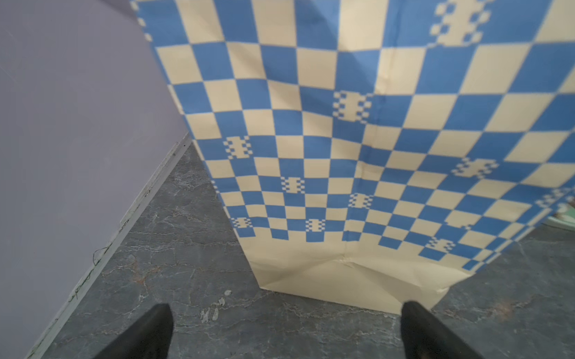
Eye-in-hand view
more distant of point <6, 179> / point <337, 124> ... point <6, 179>
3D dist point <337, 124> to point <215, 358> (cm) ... 23
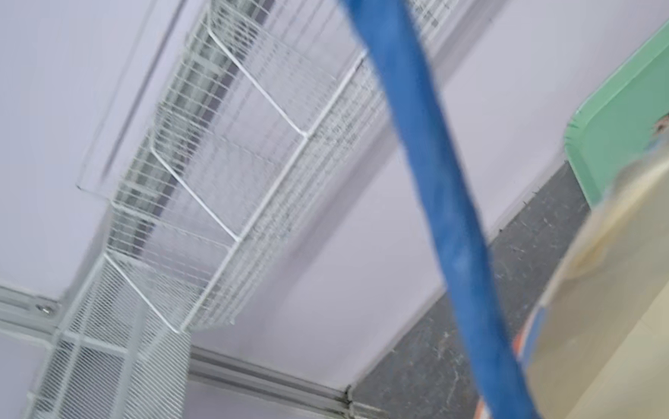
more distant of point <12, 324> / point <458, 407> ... point <12, 324>
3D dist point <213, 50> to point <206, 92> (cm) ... 4
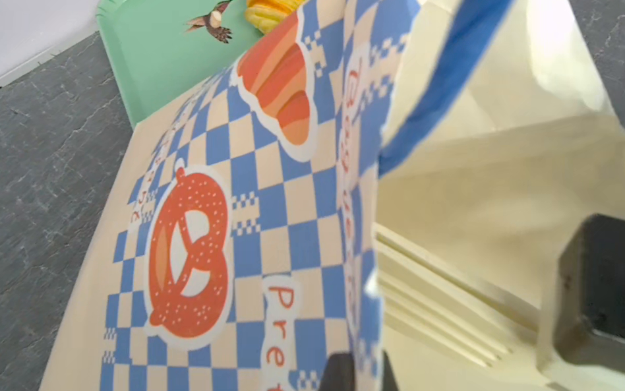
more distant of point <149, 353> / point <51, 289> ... point <51, 289>
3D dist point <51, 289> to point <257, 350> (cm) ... 36
